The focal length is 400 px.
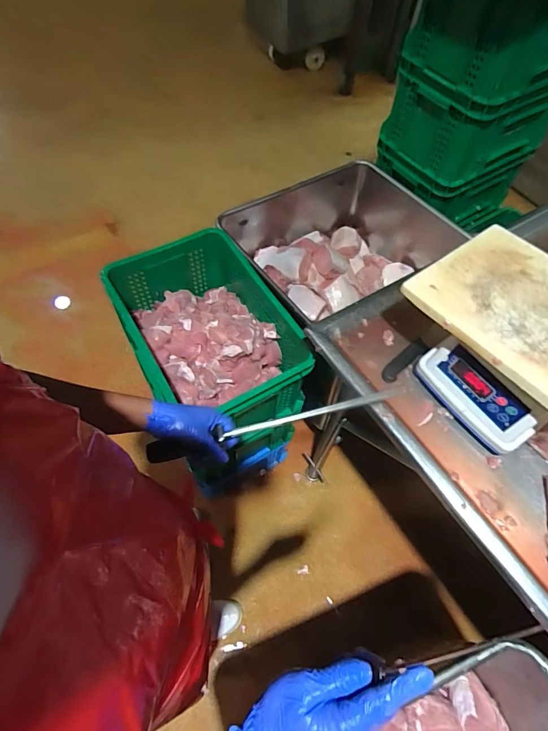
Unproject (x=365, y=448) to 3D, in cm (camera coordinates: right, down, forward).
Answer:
(34.2, 31.0, 148.9)

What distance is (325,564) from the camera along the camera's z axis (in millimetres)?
1414

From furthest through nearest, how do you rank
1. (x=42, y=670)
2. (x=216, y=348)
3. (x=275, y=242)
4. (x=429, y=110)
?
(x=275, y=242) → (x=429, y=110) → (x=216, y=348) → (x=42, y=670)

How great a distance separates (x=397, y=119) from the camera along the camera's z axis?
1.377 metres

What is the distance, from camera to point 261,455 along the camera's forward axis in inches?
53.05

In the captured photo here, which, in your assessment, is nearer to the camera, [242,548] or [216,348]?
[216,348]

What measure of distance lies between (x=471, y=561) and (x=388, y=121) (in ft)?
5.188

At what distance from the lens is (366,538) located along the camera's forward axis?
1461mm

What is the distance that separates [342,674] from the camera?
0.351 meters

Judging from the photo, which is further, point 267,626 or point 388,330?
point 267,626

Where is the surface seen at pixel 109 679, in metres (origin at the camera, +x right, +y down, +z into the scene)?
(-0.090, 0.173, 0.220)

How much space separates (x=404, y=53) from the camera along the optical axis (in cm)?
121.0

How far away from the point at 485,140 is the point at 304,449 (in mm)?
1203

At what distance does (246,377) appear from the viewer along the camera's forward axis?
106.7 centimetres

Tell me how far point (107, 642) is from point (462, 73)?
1444mm

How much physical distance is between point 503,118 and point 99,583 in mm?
1502

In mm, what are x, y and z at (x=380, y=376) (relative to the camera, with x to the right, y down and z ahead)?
(223, 23, 835)

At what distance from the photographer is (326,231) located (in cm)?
176.4

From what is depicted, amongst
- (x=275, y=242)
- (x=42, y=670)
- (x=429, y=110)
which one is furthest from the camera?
(x=275, y=242)

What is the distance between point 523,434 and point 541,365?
139 millimetres

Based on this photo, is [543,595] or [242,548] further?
[242,548]

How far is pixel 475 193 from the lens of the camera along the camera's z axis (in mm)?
1505

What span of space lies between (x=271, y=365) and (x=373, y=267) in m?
0.712
